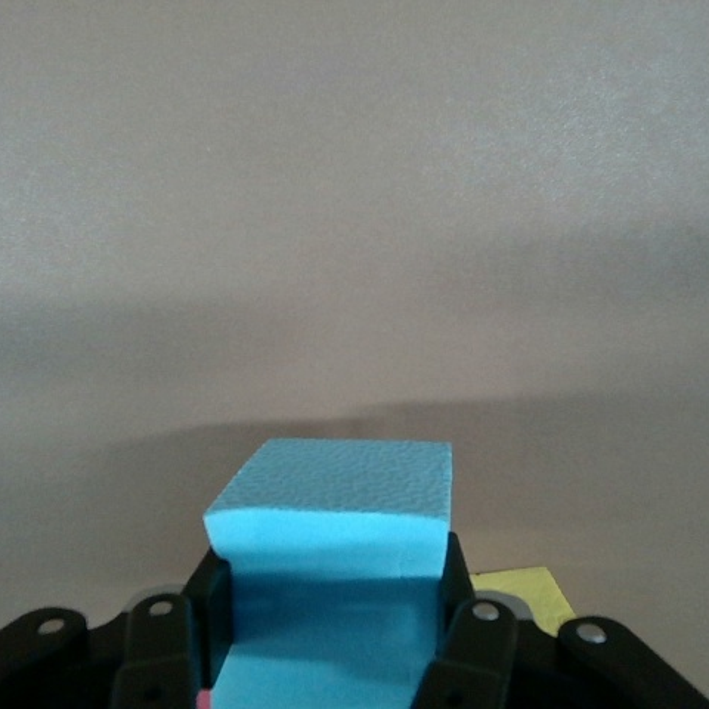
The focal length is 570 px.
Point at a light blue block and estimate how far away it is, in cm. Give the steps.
Position in the image: (328, 528)
Endpoints: (232, 573), (440, 573)
Apparent span = 440 - 232 = 208 px
True span ≈ 4.9 cm
Distance from the camera = focal length * true span / apparent span = 570 * 4.9 / 208 = 13.4 cm
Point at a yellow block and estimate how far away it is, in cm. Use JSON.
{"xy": [535, 587], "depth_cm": 25.9}
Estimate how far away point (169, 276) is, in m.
0.228
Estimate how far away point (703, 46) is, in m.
0.221
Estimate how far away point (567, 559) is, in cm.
26.6
